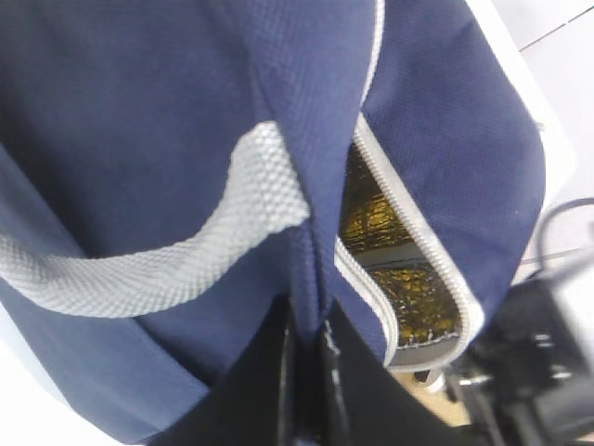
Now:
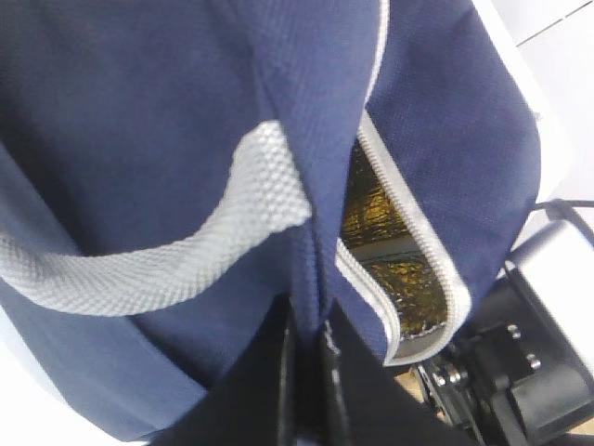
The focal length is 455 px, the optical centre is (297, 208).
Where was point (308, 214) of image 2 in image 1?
[306, 214]
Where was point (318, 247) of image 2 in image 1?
[317, 247]
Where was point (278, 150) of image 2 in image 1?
[276, 150]
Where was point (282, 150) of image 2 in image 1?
[279, 150]
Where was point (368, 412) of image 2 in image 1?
on the gripper
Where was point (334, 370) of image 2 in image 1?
on the gripper
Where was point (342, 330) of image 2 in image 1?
on the gripper
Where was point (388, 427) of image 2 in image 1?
on the gripper
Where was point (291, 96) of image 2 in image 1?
[289, 98]
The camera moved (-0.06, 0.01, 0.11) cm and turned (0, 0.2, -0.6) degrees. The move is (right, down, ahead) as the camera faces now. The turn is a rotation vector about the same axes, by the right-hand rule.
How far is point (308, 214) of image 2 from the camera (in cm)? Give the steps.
Match in image 1: (306, 214)
Lens distortion: small
Without the rotation = (306, 214) rotated by (0, -0.2, 0.6) degrees = (304, 214)
Shift in x = 304 - 308 = -4 px, too small to triangulate
Depth by eye ~ 8.7 cm
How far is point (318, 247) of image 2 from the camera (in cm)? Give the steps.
Match in image 1: (317, 247)
Lens distortion: small
Without the rotation = (317, 247) rotated by (0, -0.2, 0.6) degrees = (315, 247)
Shift in x = 315 - 318 = -3 px, too small to triangulate
Depth by eye ~ 9.0 cm
